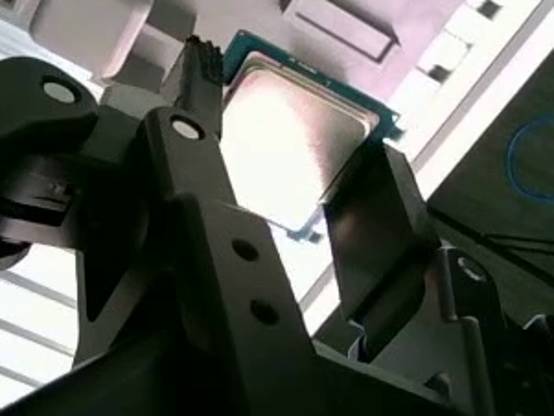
If I drew a straight line from the cpu @ (293, 138) to the spot at (4, 358), how long would it be in cm? 39.6 cm
Which of the spot at (330, 214) and the spot at (466, 229) is at the greater distance from the camera? the spot at (466, 229)
Quick one: the cpu @ (293, 138) nearer the lens than the spot at (162, 127)? Answer yes or no. no
Depth estimate for the spot at (78, 192), please. Report lengths in cm. 10.7 cm
